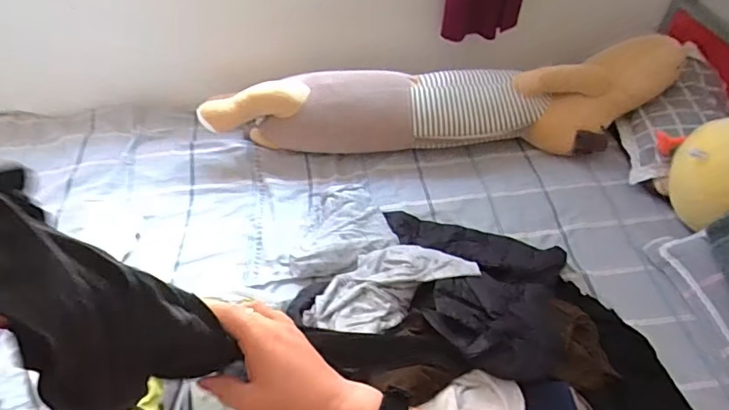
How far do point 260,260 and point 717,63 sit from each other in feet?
4.38

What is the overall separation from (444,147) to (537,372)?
0.72 metres

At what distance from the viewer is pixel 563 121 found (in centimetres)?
132.1

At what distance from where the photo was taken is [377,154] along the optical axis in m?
1.36

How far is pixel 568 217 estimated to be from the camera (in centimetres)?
121.9

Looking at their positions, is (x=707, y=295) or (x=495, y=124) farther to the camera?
(x=495, y=124)

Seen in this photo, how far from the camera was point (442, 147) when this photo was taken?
1364 millimetres

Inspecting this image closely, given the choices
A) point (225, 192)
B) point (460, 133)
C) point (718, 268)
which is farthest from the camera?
point (460, 133)

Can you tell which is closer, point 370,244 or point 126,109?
point 370,244

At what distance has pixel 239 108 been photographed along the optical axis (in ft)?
4.00

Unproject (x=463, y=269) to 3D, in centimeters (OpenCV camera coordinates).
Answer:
(18.1, 11.9, 90.6)

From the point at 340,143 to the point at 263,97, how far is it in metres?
0.22

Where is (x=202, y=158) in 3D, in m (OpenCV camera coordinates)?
(-0.428, -0.122, 1.291)

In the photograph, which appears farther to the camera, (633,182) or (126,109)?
(126,109)

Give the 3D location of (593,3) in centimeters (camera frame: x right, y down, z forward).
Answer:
(82.3, -72.3, 181.3)

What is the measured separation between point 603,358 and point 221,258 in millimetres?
797

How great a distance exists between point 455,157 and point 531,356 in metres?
0.68

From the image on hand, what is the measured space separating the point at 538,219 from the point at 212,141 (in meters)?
0.87

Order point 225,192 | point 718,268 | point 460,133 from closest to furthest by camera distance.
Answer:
point 718,268, point 225,192, point 460,133

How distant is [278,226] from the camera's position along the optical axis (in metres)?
1.15

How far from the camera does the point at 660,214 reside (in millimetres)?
1203

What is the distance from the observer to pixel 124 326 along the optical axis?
0.25m

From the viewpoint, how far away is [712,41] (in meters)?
1.40
